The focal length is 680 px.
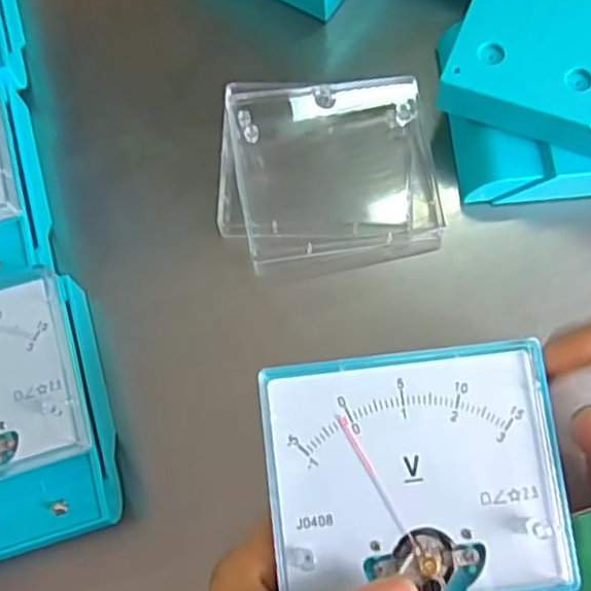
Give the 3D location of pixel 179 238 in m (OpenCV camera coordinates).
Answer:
(-0.058, -0.028, 0.358)

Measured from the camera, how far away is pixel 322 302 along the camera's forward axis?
348mm

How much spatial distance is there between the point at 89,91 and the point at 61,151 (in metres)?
0.039

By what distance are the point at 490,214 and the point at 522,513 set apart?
17.4 centimetres

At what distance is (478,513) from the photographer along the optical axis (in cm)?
22.5

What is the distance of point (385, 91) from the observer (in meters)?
0.350

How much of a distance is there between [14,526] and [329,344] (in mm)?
162

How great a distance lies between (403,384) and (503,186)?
0.147 metres

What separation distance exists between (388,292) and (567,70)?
0.134m

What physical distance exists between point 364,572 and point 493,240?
186 mm

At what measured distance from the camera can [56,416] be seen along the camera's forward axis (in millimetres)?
286

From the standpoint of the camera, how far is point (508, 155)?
13.15 inches

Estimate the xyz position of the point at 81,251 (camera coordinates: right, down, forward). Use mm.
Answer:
(-108, -21, 358)

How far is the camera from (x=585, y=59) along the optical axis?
314 millimetres

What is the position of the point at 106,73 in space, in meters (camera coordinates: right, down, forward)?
(-0.104, -0.122, 0.394)

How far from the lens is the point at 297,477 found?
8.98 inches

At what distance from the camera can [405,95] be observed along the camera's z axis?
348 mm

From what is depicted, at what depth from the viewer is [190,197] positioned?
1.196 feet
